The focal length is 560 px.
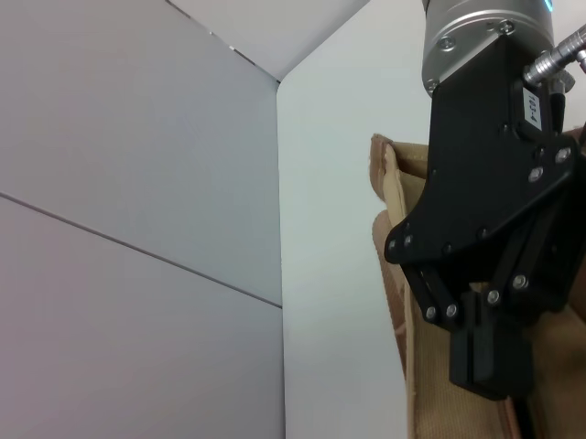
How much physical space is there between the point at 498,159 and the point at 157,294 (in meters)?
0.394

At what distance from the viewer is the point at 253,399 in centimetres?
54.9

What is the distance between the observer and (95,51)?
604 mm

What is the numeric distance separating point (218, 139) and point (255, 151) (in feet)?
0.210

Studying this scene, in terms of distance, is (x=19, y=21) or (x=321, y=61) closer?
(x=19, y=21)

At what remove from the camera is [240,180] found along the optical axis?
68.4 cm

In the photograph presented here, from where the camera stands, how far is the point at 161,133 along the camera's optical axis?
62.0 cm

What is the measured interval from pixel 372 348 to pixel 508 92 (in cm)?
36.5

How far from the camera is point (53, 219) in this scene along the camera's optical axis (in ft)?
1.571

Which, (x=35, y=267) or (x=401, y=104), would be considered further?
(x=401, y=104)

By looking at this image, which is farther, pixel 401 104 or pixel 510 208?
pixel 401 104

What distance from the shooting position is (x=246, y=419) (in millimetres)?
533

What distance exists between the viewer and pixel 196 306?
548 mm

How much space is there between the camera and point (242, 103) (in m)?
0.761

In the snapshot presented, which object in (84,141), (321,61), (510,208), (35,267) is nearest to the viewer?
(510,208)

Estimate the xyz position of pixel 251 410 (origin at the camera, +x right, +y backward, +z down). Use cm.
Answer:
(-3.4, -54.1, 18.2)

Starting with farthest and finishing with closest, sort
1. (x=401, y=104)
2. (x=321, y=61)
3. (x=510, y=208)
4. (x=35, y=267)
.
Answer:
(x=321, y=61) → (x=401, y=104) → (x=35, y=267) → (x=510, y=208)

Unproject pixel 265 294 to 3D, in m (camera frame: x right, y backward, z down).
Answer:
(-0.023, -0.628, 0.081)

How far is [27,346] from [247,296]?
0.240 m

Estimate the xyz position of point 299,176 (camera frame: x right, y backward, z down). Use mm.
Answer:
(17, -722, -60)

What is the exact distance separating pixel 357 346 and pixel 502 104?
14.87 inches

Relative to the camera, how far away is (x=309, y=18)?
78.2 centimetres

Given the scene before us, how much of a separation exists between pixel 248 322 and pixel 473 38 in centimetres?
42.2
